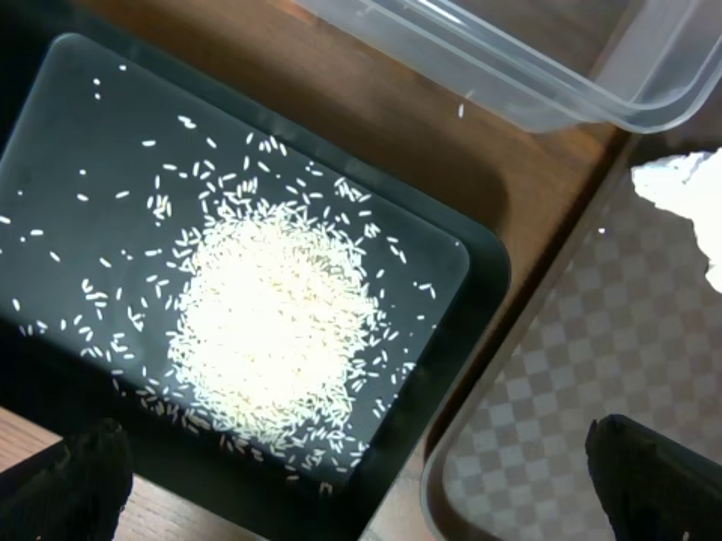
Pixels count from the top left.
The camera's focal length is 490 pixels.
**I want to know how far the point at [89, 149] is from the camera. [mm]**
254 millimeters.

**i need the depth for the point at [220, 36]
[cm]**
24.9 centimeters.

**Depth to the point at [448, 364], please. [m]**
0.255 meters.

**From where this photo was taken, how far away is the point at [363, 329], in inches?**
10.4 inches.

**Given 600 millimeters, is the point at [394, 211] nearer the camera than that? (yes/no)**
Yes.

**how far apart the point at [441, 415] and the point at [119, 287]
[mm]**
192 millimeters.

